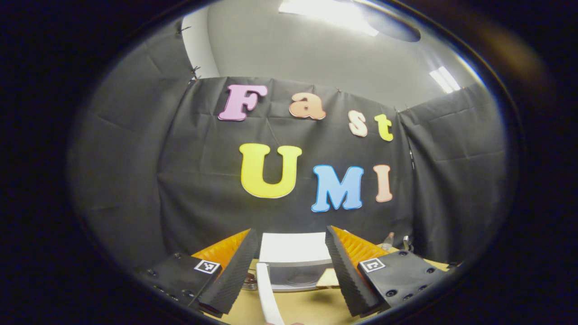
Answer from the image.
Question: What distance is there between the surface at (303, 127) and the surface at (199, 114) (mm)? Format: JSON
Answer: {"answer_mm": 696}

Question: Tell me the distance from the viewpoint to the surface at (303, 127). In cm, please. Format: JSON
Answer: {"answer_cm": 88.5}

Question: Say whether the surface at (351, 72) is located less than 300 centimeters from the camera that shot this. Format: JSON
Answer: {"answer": true}

